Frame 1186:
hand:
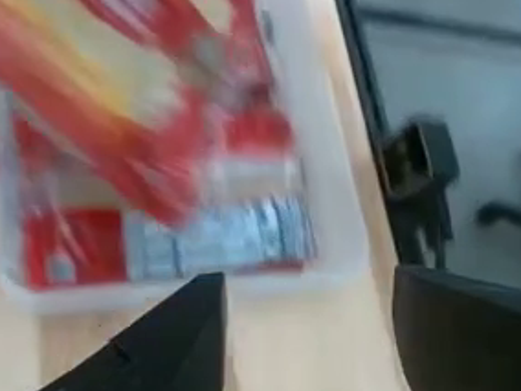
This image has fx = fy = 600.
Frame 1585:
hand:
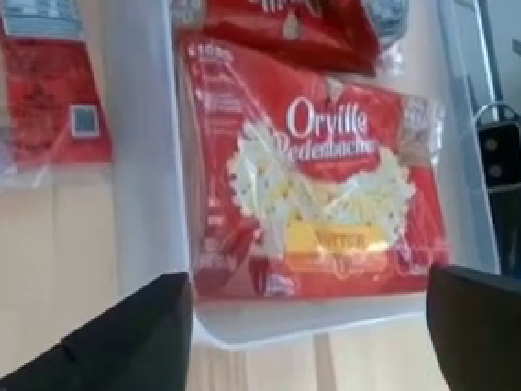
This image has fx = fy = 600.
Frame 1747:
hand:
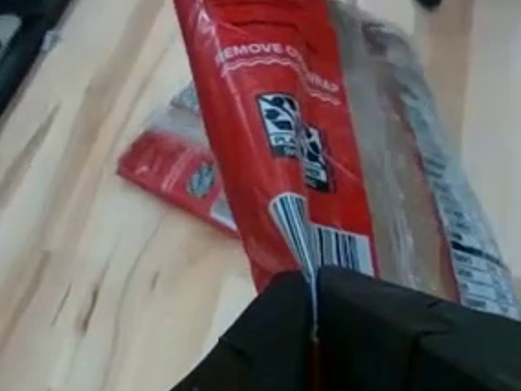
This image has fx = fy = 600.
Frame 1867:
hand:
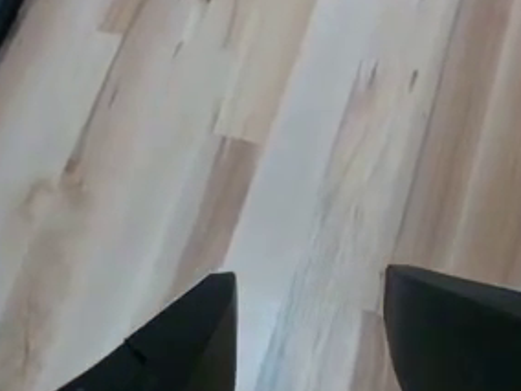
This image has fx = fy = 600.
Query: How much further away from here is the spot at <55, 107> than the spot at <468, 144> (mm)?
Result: about 59 mm
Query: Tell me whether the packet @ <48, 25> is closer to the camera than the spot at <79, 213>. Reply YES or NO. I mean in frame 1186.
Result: YES
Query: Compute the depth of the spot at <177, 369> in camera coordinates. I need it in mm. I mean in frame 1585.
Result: about 97 mm
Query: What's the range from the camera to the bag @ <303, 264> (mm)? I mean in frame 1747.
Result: about 107 mm
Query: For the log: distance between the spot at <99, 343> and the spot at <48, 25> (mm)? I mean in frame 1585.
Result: about 209 mm
